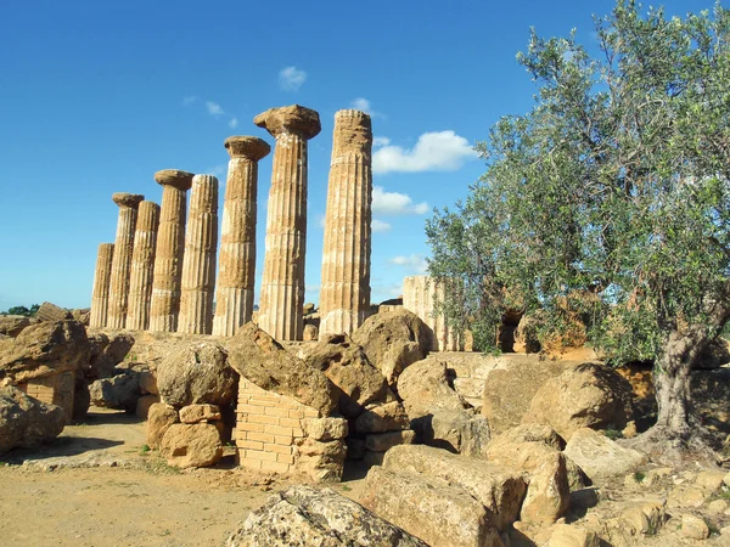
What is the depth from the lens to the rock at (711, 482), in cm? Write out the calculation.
Opposite edges: (696, 474), (723, 484)
Physical span across the view ≈ 34.6 cm
Apparent span = √((723 − 696)² + (484 − 474)²) = 29 px
Focal length ≈ 590 px
Depth = focal length × physical span / apparent span = 590 × 34.6 / 29 = 703.9 cm
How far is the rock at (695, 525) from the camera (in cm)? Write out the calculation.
Opposite edges: (680, 529), (709, 529)
Physical span across the view ≈ 30.1 cm
Apparent span = 709 − 680 = 29 px
Depth = focal length × physical span / apparent span = 590 × 30.1 / 29 = 612.4 cm
